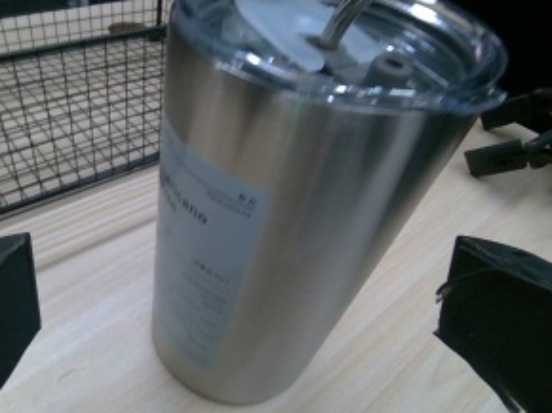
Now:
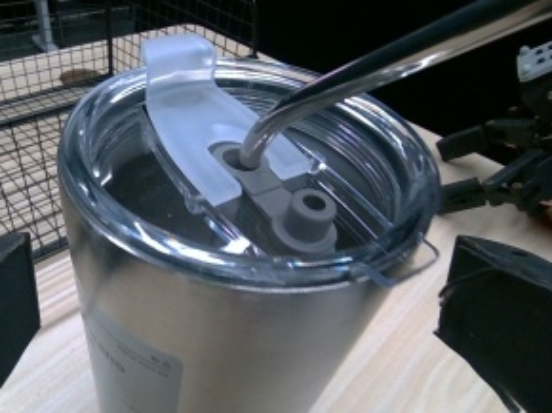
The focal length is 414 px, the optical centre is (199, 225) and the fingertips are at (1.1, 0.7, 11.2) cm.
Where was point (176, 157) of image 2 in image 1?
[265, 33]
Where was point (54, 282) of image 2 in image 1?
[103, 207]
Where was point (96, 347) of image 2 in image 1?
[178, 208]
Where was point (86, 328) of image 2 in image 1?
[169, 193]
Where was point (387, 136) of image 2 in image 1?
[453, 33]
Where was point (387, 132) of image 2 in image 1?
[453, 29]
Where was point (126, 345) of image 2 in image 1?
[216, 187]
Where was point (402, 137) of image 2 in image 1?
[467, 32]
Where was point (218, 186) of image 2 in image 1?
[304, 56]
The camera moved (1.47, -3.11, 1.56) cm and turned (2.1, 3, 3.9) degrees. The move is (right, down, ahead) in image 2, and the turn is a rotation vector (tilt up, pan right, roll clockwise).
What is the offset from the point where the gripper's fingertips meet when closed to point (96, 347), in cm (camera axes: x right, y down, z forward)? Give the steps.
Match in image 1: (178, 208)
Lens distortion: small
Corrected for the turn = (178, 208) rotated by (-2.1, -3, -3.9) degrees = (156, 225)
Shift in y = 225 - 347 = -122 px
Pixels from centre = 225 - 225 = 0 px
Depth = (focal length · move down - pixels from centre · move ahead) / shift = (414 · (-3.11) - 0 · 1.56) / (-122) = (-1287.54 - 0) / (-122) = -1287.54 / (-122) = 10.6 cm
Right of the camera = (x - centre x) · depth / focal length = (96 - 199) · 10.6 / 414 = -2.6 cm
Down from the camera = (y - centre y) · depth / focal length = (347 - 225) · 10.6 / 414 = 3.1 cm
From the fingertips = (right, down, depth) - fingertips = (-2.6, 3.1, 10.6) - (1.1, 0.7, 11.2) = (-3.7, 2.4, -0.6) cm
Between the fingers? no
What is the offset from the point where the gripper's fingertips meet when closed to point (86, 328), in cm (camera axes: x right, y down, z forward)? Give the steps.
Match in image 1: (169, 193)
Lens distortion: small
Corrected for the turn = (169, 193) rotated by (-2.1, -3, -3.9) degrees = (146, 211)
Shift in y = 211 - 328 = -117 px
Pixels from centre = 211 - 225 = -14 px
Depth = (focal length · move down - pixels from centre · move ahead) / shift = (414 · (-3.11) - (-14) · 1.56) / (-117) = (-1287.54 - (-21.84)) / (-117) = -1265.7 / (-117) = 10.8 cm
Right of the camera = (x - centre x) · depth / focal length = (86 - 199) · 10.8 / 414 = -2.9 cm
Down from the camera = (y - centre y) · depth / focal length = (328 - 225) · 10.8 / 414 = 2.7 cm
From the fingertips = (right, down, depth) - fingertips = (-2.9, 2.7, 10.8) - (1.1, 0.7, 11.2) = (-4.0, 2.0, -0.4) cm
Between the fingers? no
